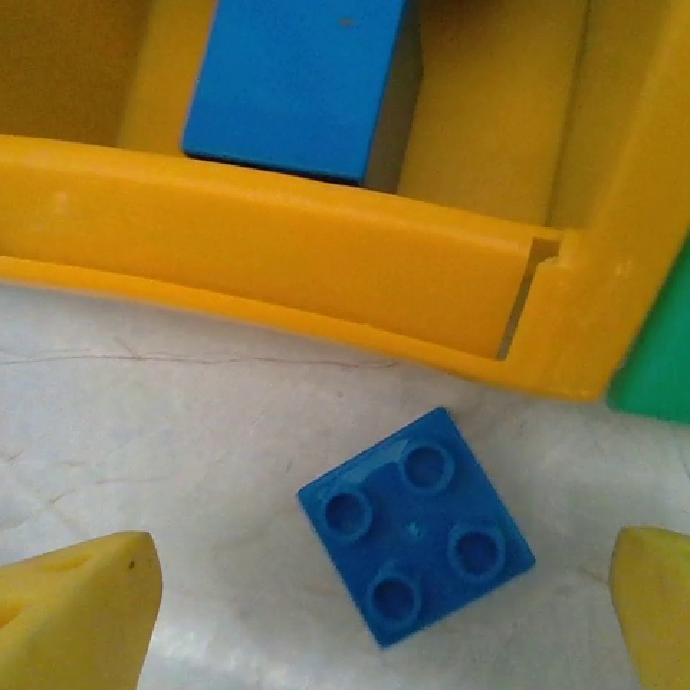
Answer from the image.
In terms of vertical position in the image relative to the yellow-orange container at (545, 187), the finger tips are further down.
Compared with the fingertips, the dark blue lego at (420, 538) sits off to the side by 6 mm right.
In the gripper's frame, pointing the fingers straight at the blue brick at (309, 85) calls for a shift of 12 mm left and 70 mm up.
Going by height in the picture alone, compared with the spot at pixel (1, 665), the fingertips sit higher.
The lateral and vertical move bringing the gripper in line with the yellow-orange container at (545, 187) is 33 mm right and 51 mm up.
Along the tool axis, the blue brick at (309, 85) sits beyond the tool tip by 32 mm.
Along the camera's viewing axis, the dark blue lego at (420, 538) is 98 mm out.
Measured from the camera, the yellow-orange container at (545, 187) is 115 mm away.
